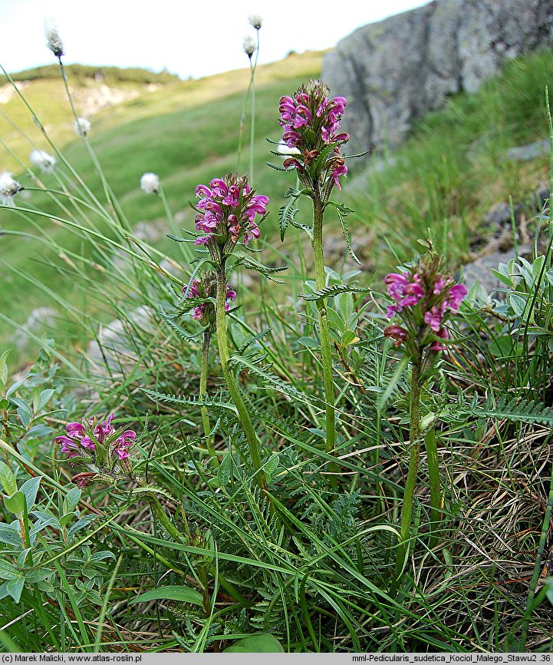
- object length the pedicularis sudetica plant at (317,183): 15.2 centimetres
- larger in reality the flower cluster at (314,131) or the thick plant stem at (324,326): the thick plant stem
